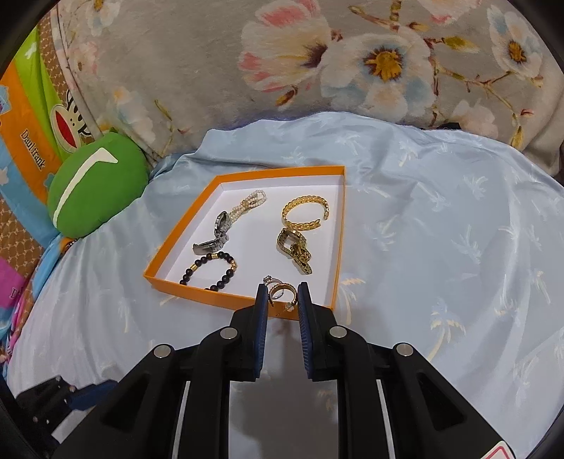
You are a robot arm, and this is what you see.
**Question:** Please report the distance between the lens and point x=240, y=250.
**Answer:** Its depth is about 9.9 in.

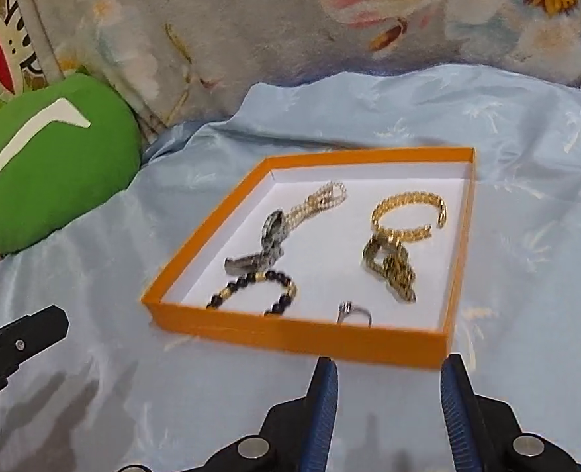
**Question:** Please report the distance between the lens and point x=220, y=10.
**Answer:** Its depth is about 18.6 in.

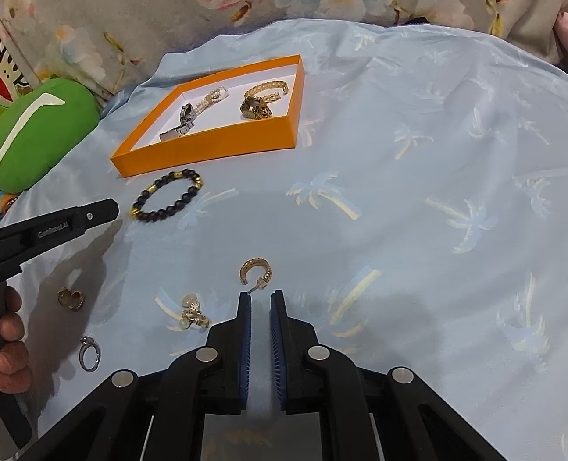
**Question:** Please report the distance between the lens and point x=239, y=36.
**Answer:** Its depth is about 16.0 in.

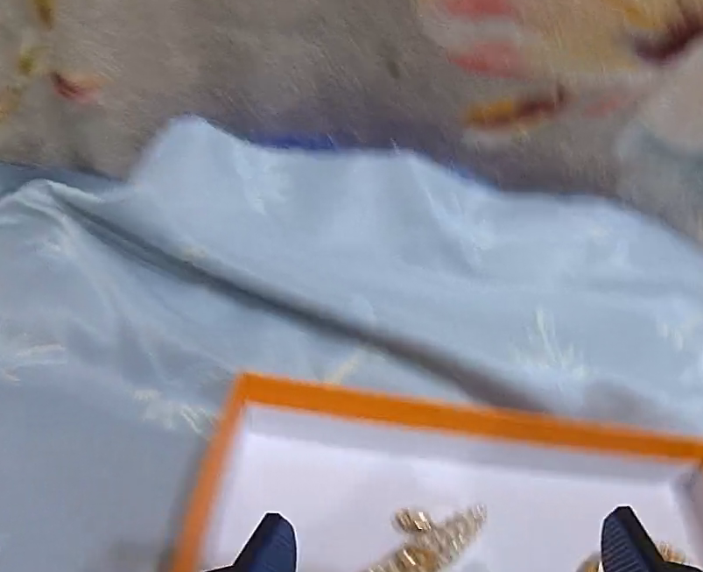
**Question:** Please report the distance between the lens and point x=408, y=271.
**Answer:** Its depth is about 9.8 in.

